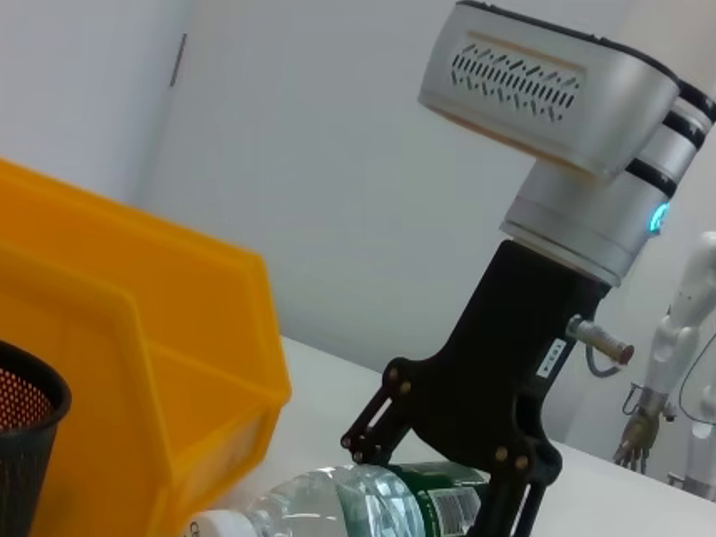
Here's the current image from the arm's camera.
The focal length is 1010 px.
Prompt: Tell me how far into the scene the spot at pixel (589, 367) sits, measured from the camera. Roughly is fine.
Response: I'd estimate 81 cm.

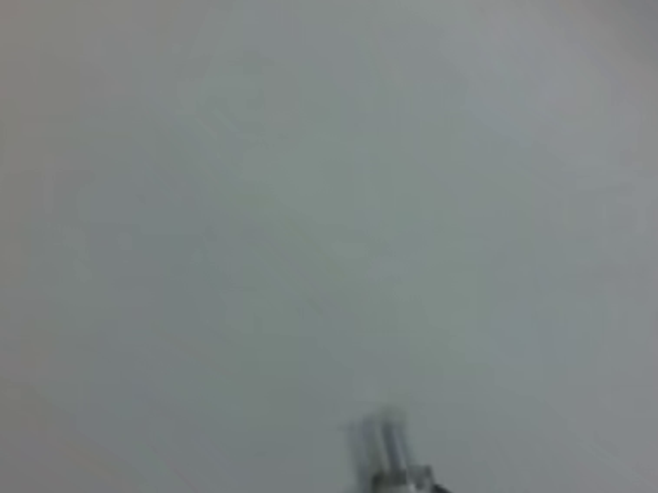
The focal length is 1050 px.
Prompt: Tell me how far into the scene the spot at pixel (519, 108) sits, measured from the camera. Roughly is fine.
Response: I'd estimate 21 cm.

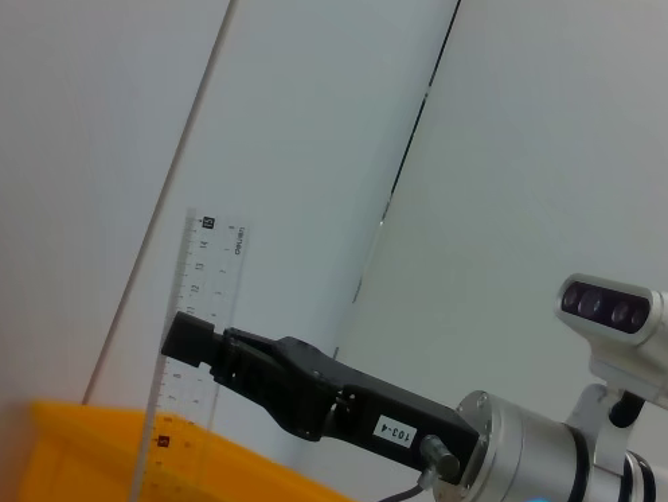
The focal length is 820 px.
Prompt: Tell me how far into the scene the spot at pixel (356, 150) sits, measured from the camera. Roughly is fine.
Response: I'd estimate 84 cm.

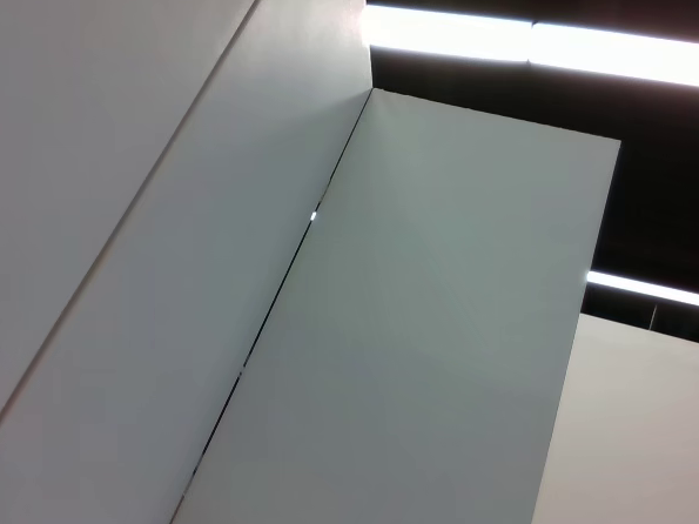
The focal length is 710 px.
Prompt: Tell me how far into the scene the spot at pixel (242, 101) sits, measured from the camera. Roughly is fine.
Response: I'd estimate 75 cm.

